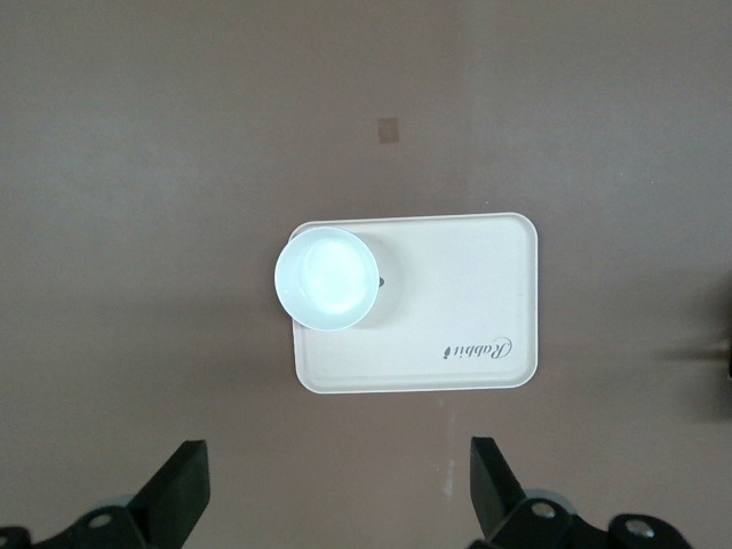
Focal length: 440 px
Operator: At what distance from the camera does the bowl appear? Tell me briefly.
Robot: Roughly 53.8 centimeters.
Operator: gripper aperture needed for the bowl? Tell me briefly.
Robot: That'd be about 11.9 centimeters.
